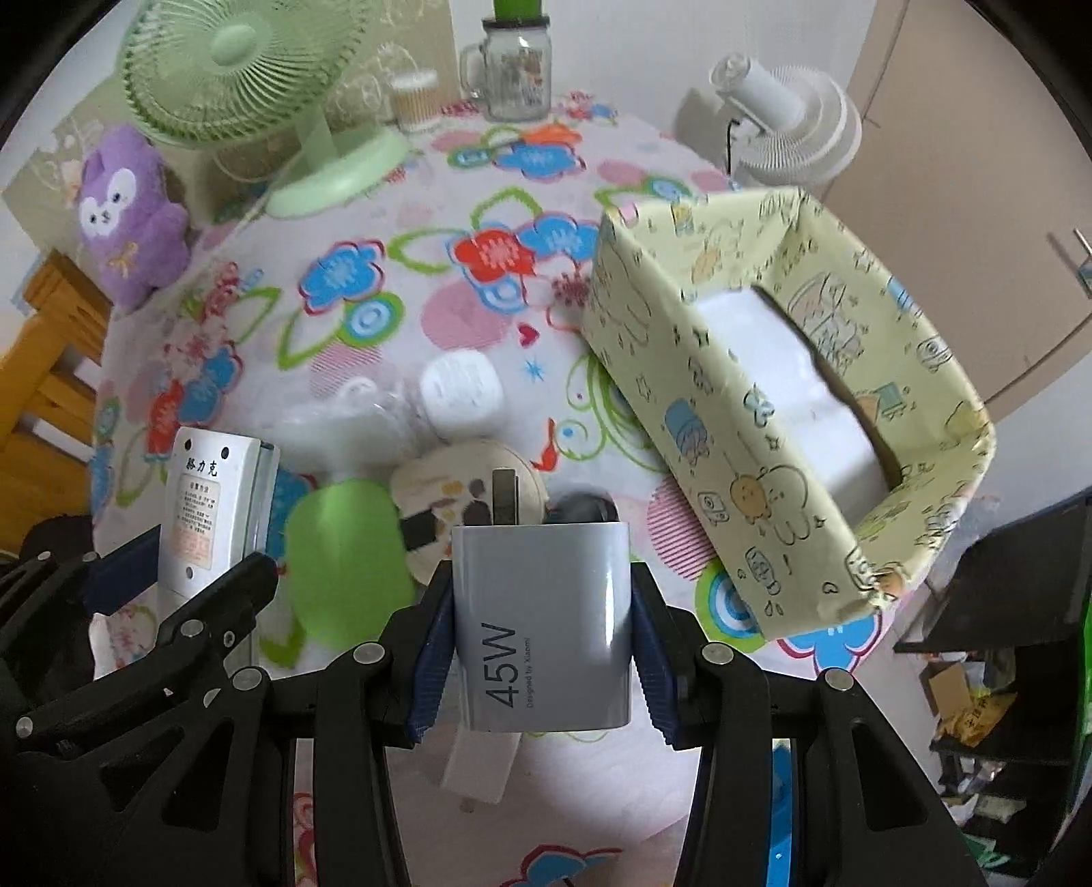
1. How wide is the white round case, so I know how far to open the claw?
approx. 4.5 cm
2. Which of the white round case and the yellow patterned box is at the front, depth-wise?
the yellow patterned box
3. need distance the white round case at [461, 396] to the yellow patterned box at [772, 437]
approx. 15.3 cm
